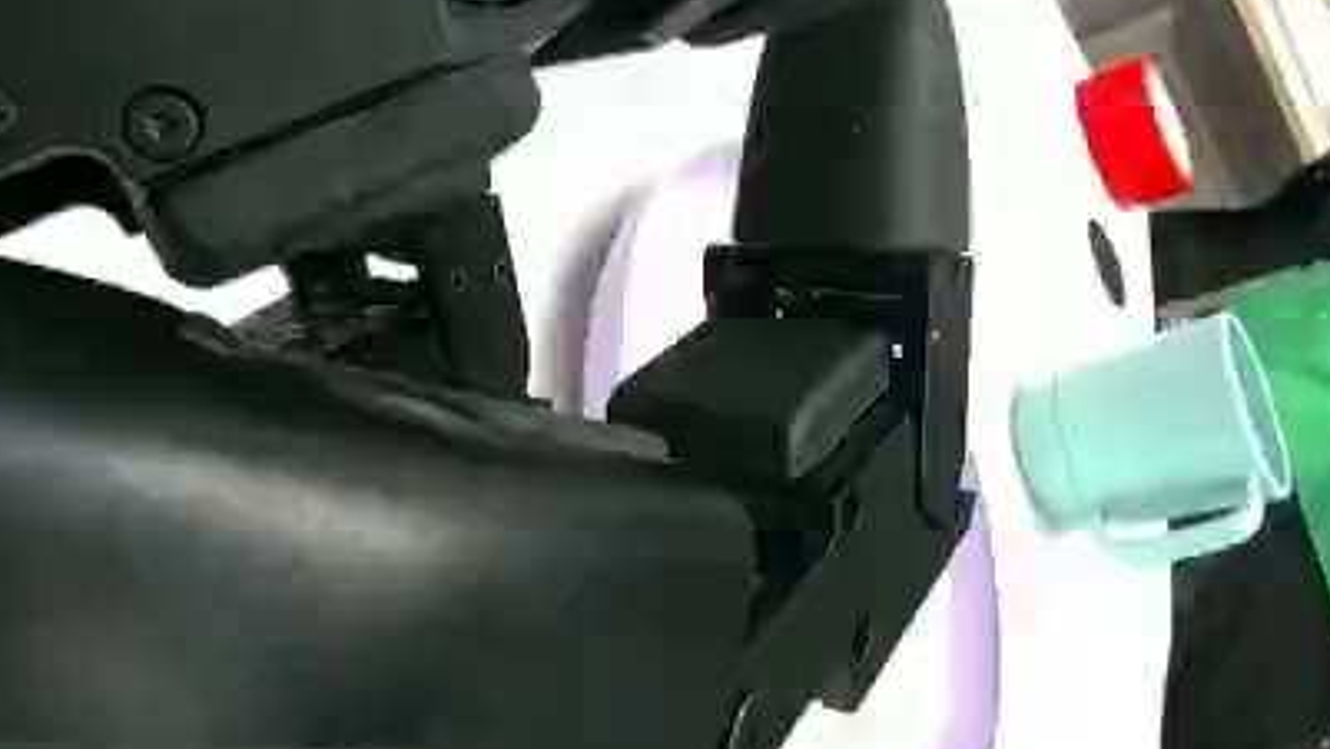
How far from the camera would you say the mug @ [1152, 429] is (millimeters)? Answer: That's 522 millimeters.
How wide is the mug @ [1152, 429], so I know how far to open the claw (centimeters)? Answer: Best guess: 11.1 centimeters.
